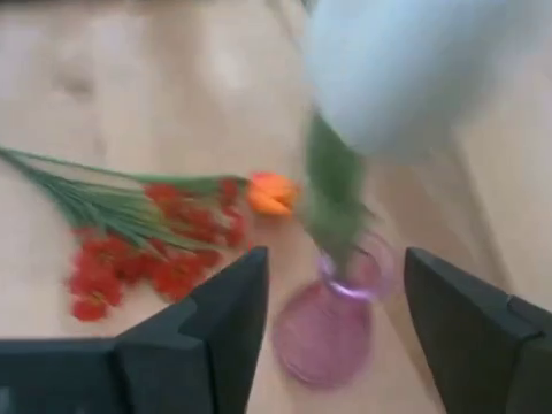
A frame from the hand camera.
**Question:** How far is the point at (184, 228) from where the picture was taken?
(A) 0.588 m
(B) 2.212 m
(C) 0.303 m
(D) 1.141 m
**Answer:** (C) 0.303 m

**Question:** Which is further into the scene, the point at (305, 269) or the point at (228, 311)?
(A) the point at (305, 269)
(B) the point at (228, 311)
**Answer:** (A) the point at (305, 269)

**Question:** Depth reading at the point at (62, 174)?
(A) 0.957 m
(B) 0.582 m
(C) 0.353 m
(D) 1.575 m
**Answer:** (C) 0.353 m

